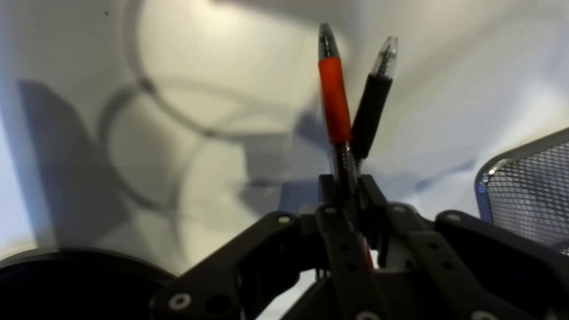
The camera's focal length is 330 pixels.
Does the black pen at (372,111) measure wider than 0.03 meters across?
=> No.
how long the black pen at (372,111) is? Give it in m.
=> 0.064 meters.
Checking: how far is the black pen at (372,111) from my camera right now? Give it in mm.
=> 148 millimeters.
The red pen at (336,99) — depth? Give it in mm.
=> 141 millimeters.
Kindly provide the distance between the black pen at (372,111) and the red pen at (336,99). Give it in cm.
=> 1.9 centimeters.
